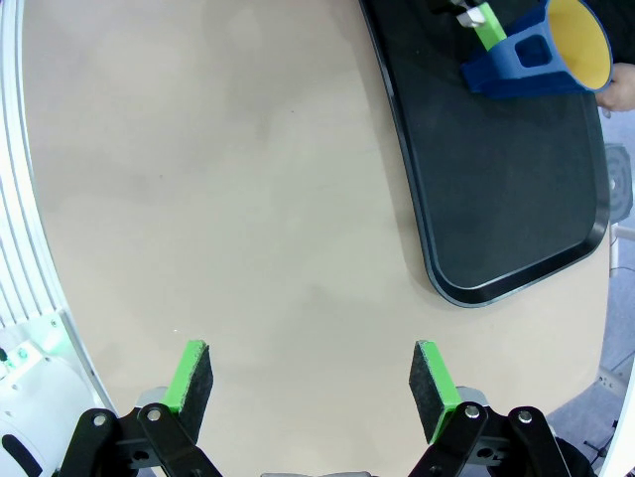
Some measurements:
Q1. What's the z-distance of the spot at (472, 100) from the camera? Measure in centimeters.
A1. 28.4 cm

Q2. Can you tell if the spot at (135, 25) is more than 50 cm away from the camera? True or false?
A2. false

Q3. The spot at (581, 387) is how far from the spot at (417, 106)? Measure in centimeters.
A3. 45.4 cm

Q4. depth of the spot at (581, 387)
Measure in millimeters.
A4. 391 mm

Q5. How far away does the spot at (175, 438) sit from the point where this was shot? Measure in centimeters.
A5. 7.4 cm

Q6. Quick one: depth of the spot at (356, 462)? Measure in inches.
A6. 13.4 in

